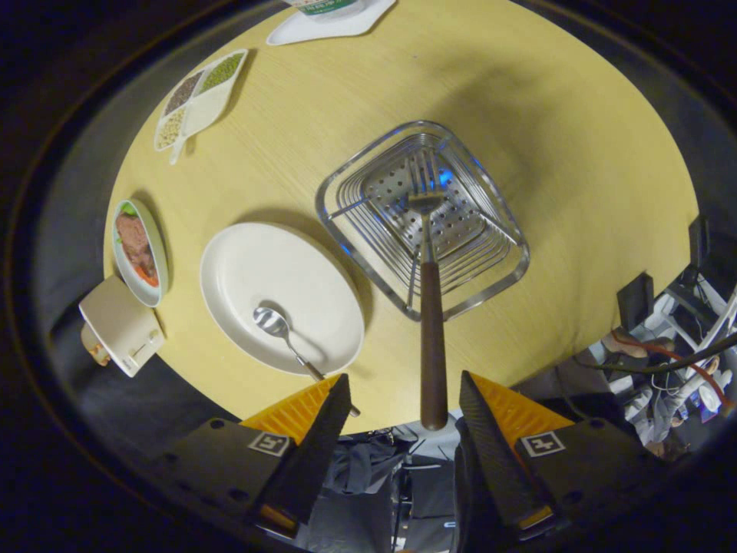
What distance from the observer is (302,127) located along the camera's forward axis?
7.30 inches

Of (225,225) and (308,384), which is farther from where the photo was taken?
(308,384)

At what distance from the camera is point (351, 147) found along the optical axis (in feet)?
0.62

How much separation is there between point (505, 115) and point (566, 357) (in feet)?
1.08

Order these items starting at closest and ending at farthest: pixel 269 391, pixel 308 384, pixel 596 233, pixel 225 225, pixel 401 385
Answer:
pixel 596 233 < pixel 225 225 < pixel 401 385 < pixel 308 384 < pixel 269 391

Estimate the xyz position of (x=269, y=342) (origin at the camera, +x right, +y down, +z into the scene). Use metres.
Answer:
(-0.130, 0.094, 0.297)

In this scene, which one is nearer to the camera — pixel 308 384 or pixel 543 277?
pixel 543 277

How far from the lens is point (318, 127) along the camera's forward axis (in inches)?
7.25

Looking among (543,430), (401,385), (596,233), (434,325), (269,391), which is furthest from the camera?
(269,391)

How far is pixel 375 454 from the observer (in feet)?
2.41

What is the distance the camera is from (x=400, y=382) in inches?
11.79

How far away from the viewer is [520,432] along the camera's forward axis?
63 millimetres

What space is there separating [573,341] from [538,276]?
0.428ft

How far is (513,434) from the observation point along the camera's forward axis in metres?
0.06

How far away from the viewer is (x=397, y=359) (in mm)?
279

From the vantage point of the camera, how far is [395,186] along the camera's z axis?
0.19m

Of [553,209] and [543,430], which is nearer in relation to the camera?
[543,430]

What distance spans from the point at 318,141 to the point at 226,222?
5.51 inches

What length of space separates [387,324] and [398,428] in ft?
2.60

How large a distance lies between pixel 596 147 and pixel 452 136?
0.473 feet

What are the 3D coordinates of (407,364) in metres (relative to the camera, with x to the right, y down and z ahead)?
(0.043, 0.120, 0.280)

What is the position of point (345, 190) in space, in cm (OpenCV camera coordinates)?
(-2.2, -8.3, 20.3)

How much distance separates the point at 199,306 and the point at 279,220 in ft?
0.72
